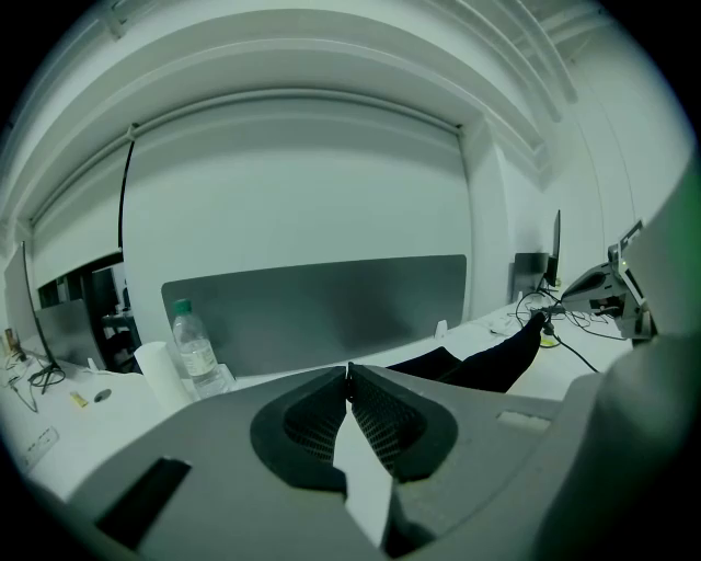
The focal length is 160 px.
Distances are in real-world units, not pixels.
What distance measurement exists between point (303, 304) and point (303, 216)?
14.11 inches

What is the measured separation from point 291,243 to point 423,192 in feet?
2.024

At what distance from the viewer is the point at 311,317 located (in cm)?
34.2

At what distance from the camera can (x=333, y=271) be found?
0.339 m

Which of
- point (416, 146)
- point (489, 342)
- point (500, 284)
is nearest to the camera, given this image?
point (489, 342)

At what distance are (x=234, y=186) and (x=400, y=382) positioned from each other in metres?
0.696

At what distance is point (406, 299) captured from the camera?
0.407m

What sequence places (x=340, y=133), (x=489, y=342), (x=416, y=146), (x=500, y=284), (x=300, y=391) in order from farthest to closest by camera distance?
1. (x=500, y=284)
2. (x=416, y=146)
3. (x=340, y=133)
4. (x=489, y=342)
5. (x=300, y=391)

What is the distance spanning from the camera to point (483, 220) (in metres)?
0.729

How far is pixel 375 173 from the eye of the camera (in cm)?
59.7

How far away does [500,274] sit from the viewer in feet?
2.275

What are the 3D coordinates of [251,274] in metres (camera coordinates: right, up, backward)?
(-0.193, 0.015, -0.291)

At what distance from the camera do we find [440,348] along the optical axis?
392mm

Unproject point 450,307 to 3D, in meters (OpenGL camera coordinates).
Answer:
(0.307, -0.078, -0.467)

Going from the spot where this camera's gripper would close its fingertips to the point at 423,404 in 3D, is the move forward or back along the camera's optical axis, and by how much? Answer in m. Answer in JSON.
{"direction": "back", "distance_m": 0.053}

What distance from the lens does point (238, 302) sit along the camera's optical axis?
29.2cm

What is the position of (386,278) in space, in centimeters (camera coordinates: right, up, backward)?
(8.0, 0.7, -37.9)

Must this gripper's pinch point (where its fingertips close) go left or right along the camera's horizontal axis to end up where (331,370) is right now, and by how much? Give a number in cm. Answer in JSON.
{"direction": "left", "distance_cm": 2.1}

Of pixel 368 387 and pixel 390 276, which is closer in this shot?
pixel 368 387

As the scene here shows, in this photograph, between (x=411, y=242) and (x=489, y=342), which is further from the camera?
(x=411, y=242)

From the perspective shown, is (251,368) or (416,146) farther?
(416,146)

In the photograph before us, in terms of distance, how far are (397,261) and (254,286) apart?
313 millimetres

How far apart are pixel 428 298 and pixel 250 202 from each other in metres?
0.650

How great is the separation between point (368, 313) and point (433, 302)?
200 mm

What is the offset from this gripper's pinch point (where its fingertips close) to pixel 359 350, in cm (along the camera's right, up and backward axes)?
(1.2, -11.6, -28.4)

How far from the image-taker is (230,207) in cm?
47.0

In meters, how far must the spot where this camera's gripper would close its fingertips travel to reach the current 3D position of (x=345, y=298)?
0.249
